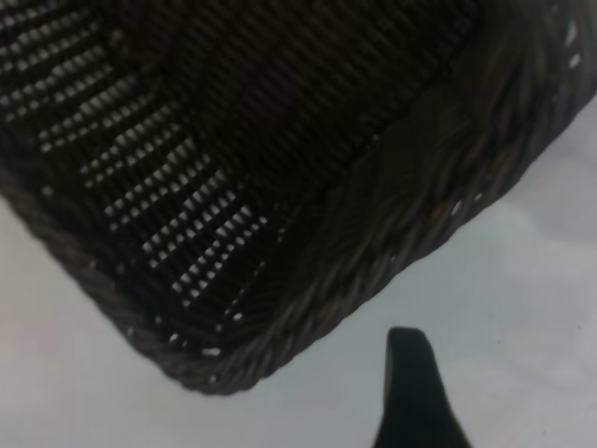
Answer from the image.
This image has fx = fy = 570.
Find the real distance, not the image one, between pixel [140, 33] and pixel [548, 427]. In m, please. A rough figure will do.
0.27 m

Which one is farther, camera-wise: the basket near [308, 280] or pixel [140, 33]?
Pixel [140, 33]

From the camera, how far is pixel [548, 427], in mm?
265 mm

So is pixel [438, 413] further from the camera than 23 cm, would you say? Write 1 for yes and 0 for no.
0

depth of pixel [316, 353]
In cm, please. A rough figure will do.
31 cm

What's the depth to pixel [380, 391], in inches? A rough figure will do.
12 in

